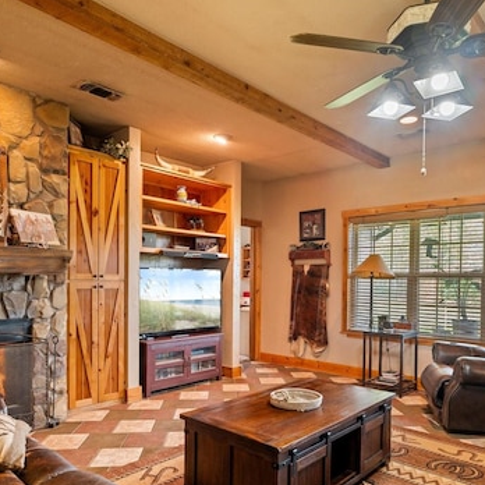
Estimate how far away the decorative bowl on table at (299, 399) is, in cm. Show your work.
Opposite edges: (268, 396), (322, 402)
Real size: about 31.2 cm
Apparent size = sqrt((322 - 268)^2 + (402 - 396)^2) = 54 px
Focal length: about 420 px
Distance from the camera = focal length * real size / apparent size = 420 * 31.2 / 54 = 242.7 cm
